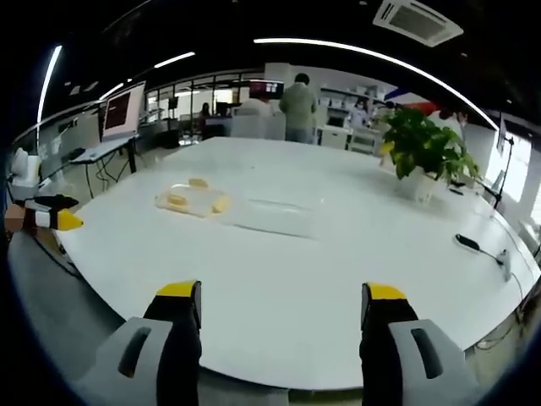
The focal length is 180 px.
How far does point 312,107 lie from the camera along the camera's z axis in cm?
229.5

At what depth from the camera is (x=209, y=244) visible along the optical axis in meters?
0.287

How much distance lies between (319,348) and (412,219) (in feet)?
1.425

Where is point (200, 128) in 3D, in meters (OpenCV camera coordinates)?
(-2.214, -2.241, 4.470)

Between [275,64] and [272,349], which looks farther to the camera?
[275,64]

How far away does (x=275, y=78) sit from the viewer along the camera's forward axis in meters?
4.782

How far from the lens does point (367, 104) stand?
4587mm

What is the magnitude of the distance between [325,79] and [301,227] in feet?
19.811

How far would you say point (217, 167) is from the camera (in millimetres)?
630

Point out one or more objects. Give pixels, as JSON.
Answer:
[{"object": "clear lid", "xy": [275, 216]}, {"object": "potted plant", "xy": [427, 147]}]

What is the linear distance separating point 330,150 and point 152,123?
17.631ft

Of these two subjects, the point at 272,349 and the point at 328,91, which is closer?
the point at 272,349

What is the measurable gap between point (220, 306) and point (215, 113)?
19.573 ft

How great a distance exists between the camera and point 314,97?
2220 mm

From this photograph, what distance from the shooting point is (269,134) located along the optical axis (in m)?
1.475

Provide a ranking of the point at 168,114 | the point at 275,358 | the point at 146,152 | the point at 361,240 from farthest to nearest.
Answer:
the point at 168,114
the point at 146,152
the point at 361,240
the point at 275,358

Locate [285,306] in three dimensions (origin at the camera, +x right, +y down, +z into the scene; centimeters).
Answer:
(1.0, 12.7, 20.1)

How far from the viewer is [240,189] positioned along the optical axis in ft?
1.553
